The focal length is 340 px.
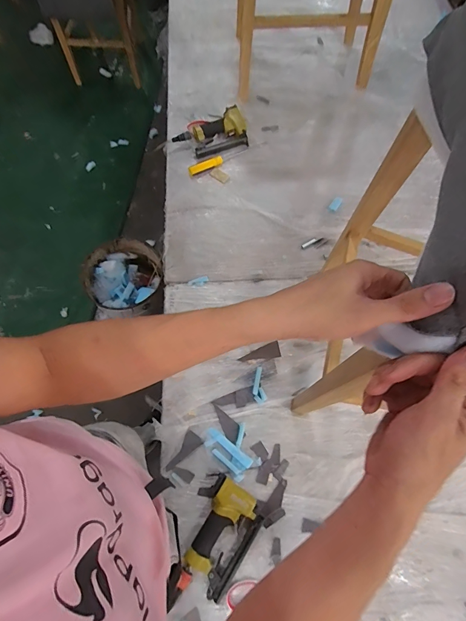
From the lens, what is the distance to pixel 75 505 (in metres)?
0.269

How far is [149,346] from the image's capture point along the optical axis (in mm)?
307

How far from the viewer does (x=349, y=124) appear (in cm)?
116.7

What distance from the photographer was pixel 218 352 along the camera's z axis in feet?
1.028

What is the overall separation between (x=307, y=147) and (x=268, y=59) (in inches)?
20.86

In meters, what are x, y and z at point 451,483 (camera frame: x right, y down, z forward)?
(0.496, 0.392, 0.779)

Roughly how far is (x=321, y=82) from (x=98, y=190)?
3.827ft

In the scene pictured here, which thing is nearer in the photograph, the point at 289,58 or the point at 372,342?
the point at 372,342

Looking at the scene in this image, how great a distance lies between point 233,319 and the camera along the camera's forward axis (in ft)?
0.943

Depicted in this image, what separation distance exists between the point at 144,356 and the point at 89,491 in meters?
0.125

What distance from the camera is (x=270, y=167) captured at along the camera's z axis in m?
1.092

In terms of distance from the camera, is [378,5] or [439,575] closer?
[439,575]

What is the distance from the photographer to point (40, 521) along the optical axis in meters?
0.224

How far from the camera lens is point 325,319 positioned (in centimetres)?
26.3

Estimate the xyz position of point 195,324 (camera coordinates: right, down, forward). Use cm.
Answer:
(-3.2, 1.2, 29.2)

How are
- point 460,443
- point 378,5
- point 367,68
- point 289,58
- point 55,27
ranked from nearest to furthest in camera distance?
point 460,443 < point 378,5 < point 367,68 < point 289,58 < point 55,27

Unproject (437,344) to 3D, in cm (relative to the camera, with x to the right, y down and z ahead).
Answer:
(14.7, 2.5, 24.7)

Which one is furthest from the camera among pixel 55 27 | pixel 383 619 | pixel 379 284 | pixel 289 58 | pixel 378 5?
pixel 55 27

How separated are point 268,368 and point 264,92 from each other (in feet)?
3.205

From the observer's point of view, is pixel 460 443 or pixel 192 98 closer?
pixel 460 443

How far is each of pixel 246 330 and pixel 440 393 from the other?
5.72 inches

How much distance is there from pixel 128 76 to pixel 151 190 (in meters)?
0.866

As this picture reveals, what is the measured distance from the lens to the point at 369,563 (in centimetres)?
24.9
